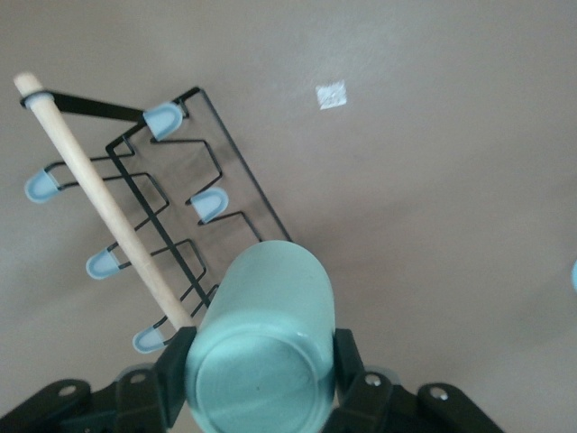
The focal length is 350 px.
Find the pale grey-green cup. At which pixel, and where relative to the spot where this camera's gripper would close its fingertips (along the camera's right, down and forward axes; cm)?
[266, 297], offset (0.0, -2.5, -1.0)

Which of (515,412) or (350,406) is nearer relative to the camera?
(350,406)

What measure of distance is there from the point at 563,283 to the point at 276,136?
0.36m

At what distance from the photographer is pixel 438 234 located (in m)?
0.39

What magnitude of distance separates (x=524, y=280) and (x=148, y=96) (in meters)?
0.47

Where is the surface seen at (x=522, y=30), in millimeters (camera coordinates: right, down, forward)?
(230, -186, 343)

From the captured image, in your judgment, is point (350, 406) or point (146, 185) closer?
point (350, 406)

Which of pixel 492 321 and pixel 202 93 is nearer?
pixel 202 93

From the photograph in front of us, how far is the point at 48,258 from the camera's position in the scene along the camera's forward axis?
439 mm

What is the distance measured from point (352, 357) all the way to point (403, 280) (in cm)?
30.0

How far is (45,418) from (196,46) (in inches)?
14.47

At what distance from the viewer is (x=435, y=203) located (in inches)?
15.19

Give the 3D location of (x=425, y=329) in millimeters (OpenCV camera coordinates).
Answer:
(163, 135, 418)

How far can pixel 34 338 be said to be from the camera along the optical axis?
46.7cm

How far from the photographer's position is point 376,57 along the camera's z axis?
360 mm

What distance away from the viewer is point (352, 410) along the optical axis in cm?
9.4

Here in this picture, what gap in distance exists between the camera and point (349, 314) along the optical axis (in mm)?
422

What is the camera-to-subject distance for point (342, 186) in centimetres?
39.0
